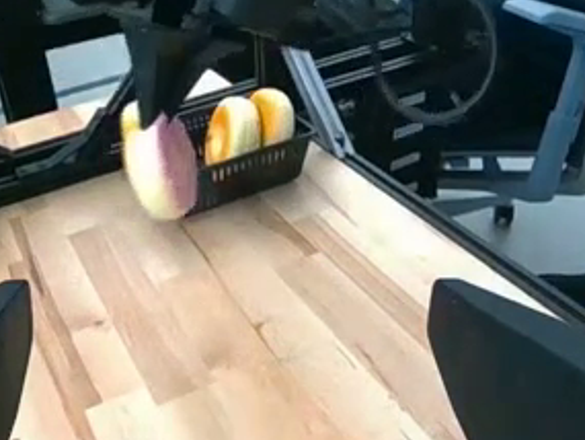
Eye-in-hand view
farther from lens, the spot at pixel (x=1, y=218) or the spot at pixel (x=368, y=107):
The spot at pixel (x=368, y=107).
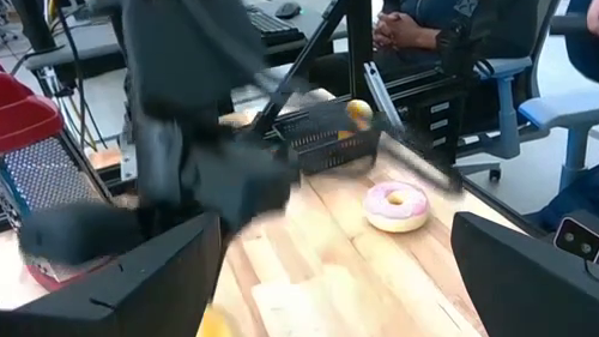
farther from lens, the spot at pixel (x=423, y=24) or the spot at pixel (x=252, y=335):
The spot at pixel (x=423, y=24).
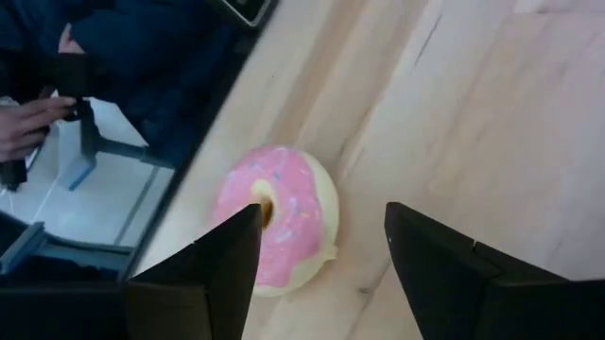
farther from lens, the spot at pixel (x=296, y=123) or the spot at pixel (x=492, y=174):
The spot at pixel (x=296, y=123).
